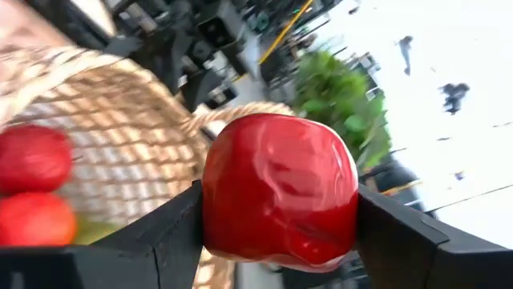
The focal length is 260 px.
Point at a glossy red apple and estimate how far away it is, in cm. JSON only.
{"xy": [279, 190], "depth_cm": 8.2}
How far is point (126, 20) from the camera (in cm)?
29.4
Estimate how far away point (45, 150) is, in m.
0.260
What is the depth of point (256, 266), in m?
2.227
